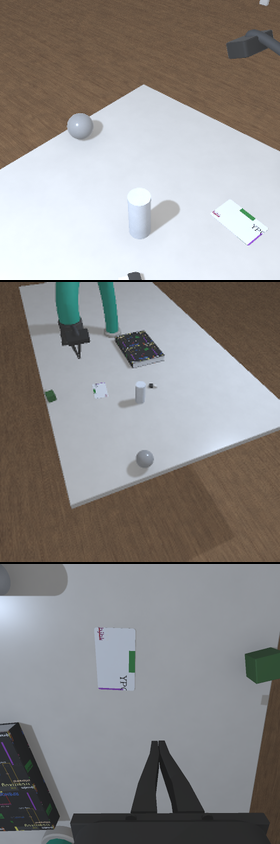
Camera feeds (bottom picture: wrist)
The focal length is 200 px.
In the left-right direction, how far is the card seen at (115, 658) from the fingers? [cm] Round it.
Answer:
5 centimeters left
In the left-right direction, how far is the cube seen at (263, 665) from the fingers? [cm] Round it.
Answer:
13 centimeters right
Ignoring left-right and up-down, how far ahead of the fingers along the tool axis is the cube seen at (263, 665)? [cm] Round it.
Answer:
about 11 centimeters
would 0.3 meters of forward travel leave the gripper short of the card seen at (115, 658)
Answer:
no
